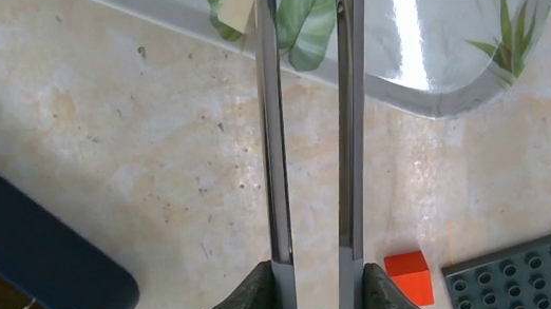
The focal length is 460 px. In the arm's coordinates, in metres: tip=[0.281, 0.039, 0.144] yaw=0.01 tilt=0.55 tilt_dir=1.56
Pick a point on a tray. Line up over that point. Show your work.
Tray: pixel (459, 3)
Spot straight below the gripper: (322, 171)
Error right in the picture ≈ 0.071 m
Error up in the picture ≈ 0.092 m
Picture right, in the arm's axes = (cos(yaw), sin(yaw)) = (cos(0.01), sin(0.01)) = (1.000, 0.010)
Picture up, in the arm's axes = (-sin(yaw), cos(yaw)) = (-0.010, 1.000)
Move = error right × picture right + error up × picture up = 0.071 × (1.000, 0.010) + 0.092 × (-0.010, 1.000) = (0.070, 0.093) m
New position = tip + move = (0.281, 0.039) + (0.070, 0.093) = (0.351, 0.132) m
Distance to move = √(0.070² + 0.093²) = 0.116 m
Lined up before the move (within 0.02 m)? 0.116 ≥ 0.02, so no
